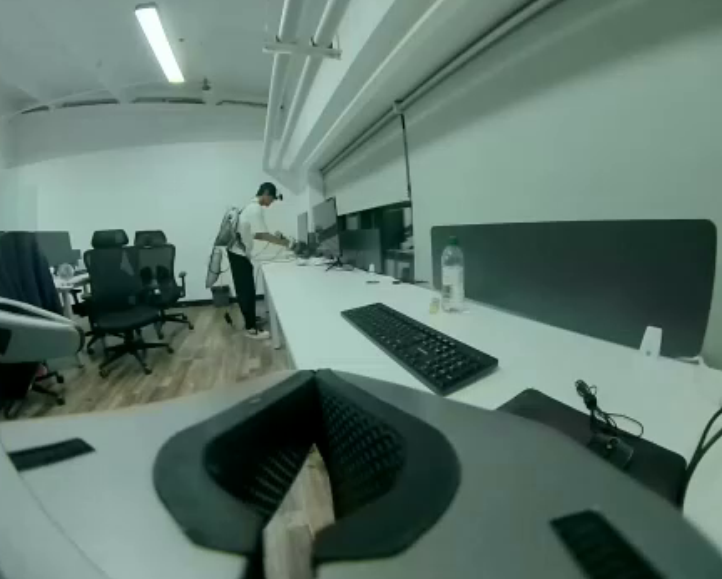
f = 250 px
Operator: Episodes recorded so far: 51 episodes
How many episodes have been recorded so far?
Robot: 51 episodes
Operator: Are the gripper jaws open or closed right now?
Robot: Slightly open
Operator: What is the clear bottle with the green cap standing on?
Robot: The white desk
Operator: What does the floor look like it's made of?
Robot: Wood or wood-look planks
Operator: What is the distance between the camera and the keyboard at (418, 345)? (Unit: cm) Just the number.
Robot: 53.1
